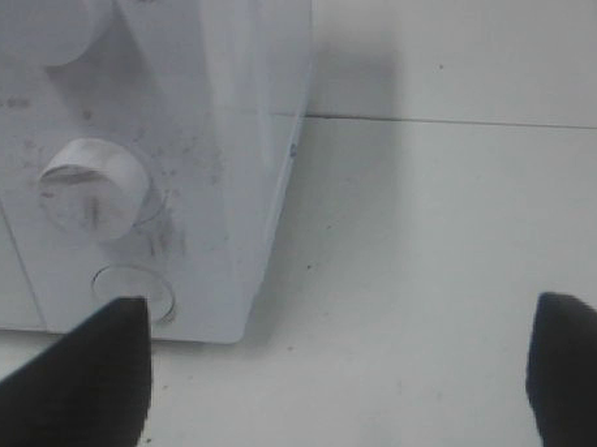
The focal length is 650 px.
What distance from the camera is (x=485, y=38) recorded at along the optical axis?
25.59 inches

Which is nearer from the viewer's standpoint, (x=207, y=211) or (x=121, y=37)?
(x=121, y=37)

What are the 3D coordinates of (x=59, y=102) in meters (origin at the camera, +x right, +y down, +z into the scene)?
(-0.086, -0.044, 0.240)

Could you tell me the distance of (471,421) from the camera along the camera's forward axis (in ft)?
0.973

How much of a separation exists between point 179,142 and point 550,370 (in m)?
0.169

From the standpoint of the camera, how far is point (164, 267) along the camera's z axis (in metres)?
0.285

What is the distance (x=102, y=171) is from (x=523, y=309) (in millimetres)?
231

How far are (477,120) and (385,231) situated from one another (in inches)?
6.67

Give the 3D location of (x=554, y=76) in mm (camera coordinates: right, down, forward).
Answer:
(236, -135, 581)

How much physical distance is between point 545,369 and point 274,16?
0.879ft

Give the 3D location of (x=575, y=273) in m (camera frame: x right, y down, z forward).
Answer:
(0.160, 0.029, 0.373)

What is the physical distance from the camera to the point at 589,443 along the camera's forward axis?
3.86 inches

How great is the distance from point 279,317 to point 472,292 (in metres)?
0.108

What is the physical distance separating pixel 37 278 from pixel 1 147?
6.8 cm

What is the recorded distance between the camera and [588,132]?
0.502 metres

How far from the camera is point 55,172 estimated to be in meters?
0.241

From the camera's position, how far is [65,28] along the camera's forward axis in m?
0.204

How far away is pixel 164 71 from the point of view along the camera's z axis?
0.745 ft

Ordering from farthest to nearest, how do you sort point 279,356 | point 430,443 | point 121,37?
point 279,356 > point 430,443 > point 121,37

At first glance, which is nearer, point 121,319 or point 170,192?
point 121,319

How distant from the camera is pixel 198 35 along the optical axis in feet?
0.715

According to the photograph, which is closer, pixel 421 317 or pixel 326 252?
pixel 421 317

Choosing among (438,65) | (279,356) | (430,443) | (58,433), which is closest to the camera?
(58,433)
